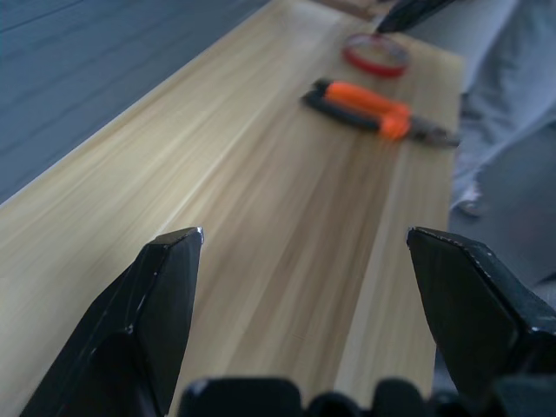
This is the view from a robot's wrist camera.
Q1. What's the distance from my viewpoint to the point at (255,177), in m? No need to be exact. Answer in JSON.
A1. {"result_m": 0.30}

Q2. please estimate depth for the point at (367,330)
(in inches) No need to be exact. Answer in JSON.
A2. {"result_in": 9}

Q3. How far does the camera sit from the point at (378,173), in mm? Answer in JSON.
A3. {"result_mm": 326}

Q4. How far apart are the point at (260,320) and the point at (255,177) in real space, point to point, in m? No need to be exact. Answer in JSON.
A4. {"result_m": 0.12}

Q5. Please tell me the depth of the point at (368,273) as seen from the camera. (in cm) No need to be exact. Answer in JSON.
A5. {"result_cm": 26}

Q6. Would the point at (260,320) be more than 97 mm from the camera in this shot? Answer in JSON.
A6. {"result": true}

